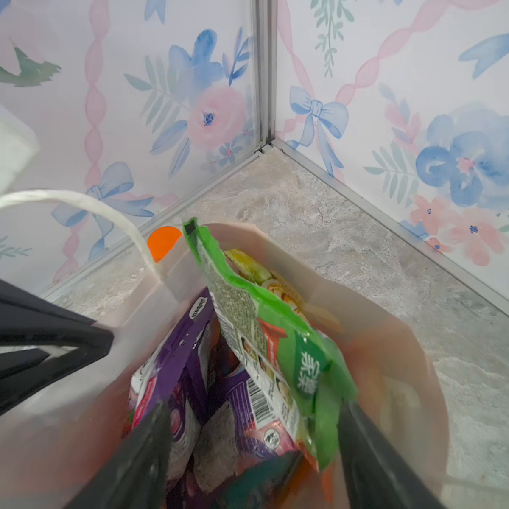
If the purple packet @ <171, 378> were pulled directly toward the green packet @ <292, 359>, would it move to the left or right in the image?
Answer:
Right
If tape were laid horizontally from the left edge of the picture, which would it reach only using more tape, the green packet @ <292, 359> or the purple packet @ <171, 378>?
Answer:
The green packet
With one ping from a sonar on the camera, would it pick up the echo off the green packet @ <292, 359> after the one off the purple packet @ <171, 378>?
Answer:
No
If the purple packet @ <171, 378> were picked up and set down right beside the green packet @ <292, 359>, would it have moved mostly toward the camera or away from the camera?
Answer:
Toward the camera
